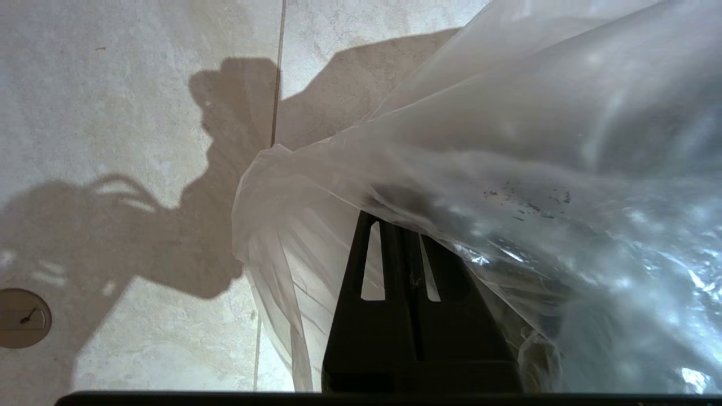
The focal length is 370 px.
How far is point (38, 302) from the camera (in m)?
0.35
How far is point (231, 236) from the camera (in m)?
0.36
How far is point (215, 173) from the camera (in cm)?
35.5
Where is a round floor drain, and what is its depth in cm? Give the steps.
Location: (26, 319)
Opposite edges: (25, 290), (25, 347)
Size in pixels = 347 - 290 = 57 px
Physical size ≈ 5.6 cm
Depth = focal length × physical size / size in pixels = 370 × 5.6 / 57 = 36.4 cm
